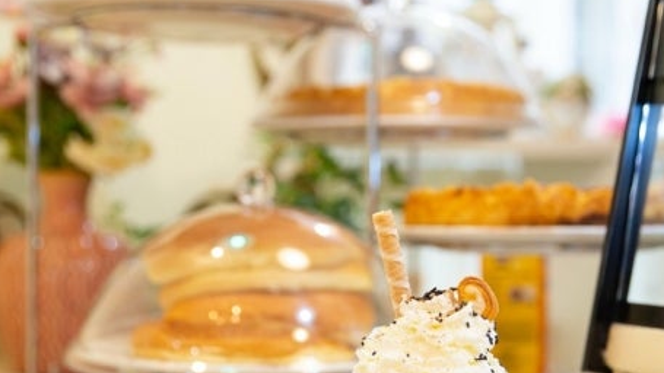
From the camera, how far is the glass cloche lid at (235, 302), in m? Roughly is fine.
about 1.56 m

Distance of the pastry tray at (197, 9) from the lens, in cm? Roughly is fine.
about 168 cm

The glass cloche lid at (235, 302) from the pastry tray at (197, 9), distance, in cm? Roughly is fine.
about 28 cm

